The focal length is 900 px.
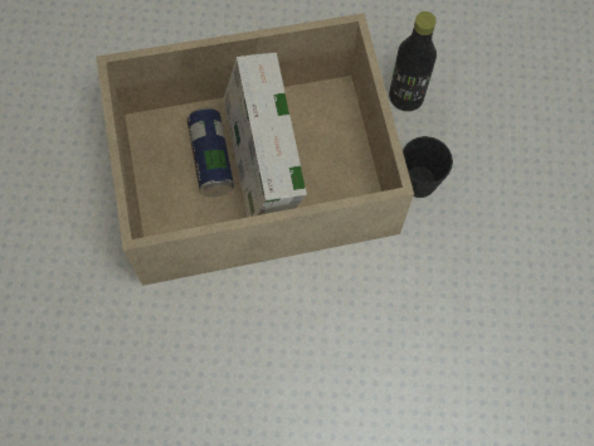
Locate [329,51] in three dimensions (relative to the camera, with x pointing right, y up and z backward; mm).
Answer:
(50, 270, -1407)

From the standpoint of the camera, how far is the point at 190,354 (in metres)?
1.34

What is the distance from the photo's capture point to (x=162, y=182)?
1431mm

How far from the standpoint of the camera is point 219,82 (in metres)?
1.43

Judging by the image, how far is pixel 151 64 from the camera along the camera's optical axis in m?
1.34

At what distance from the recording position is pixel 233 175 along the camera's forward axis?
143.5 cm

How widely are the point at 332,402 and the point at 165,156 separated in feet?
1.52

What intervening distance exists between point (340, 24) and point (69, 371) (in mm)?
640

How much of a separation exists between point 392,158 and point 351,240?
16.1cm

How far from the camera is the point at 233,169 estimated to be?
1.44 m

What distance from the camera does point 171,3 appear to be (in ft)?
5.07

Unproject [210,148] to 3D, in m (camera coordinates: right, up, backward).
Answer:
(-0.132, 0.115, -1.393)

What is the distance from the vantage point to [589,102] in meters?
1.49

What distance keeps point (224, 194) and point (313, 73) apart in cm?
24.8
